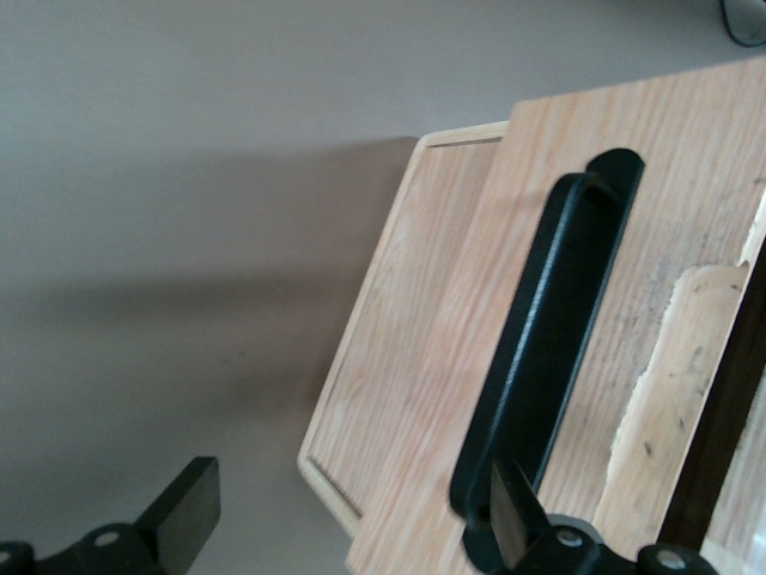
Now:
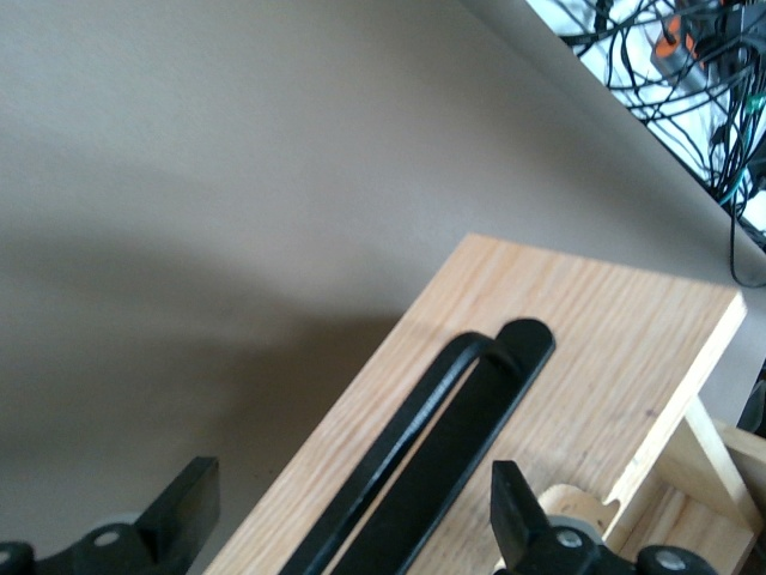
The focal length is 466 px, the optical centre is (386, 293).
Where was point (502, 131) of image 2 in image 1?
out of view
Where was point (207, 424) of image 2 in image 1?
[143, 314]
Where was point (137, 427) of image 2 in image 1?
[54, 332]
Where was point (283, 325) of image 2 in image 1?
[189, 180]
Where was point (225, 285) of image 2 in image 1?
[92, 141]
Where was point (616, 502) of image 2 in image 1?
moved
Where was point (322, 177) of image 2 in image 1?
out of view
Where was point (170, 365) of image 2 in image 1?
[64, 253]
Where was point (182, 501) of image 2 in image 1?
on the gripper
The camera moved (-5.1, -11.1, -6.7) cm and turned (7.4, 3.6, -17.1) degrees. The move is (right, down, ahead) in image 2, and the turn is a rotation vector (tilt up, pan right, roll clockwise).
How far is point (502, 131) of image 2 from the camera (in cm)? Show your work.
In image 1: out of view, so can't triangulate
Depth ≈ 48.6 cm
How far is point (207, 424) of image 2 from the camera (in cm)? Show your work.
In image 1: (143, 314)
Lens distortion: small
Corrected for the turn = (143, 314) rotated by (-7.4, -3.6, 17.1) degrees = (99, 296)
Disparity in y = 296 - 424 = -128 px
Pixels from centre = 296 - 293 = 3 px
Depth = (focal length * move down - pixels from centre * move ahead) / disparity = (466 * (-11.1) - 3 * (-6.7)) / (-128) = (-5172.6 - (-20.1)) / (-128) = -5152.5 / (-128) = 40.3 cm
